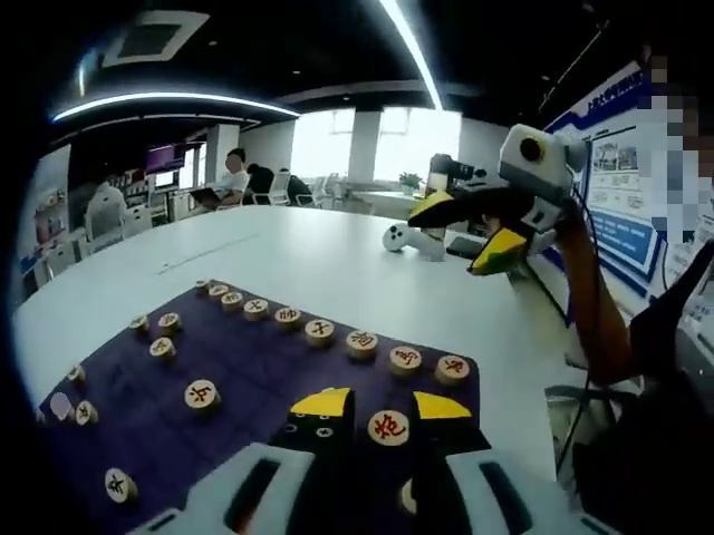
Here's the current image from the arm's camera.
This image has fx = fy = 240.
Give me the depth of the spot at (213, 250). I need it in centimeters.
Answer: about 41 centimeters
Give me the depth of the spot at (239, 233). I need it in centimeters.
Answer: about 54 centimeters
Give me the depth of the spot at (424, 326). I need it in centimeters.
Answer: about 25 centimeters
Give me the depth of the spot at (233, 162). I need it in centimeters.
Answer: about 187 centimeters
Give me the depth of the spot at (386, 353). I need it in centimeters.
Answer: about 20 centimeters
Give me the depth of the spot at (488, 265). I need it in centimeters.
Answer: about 14 centimeters
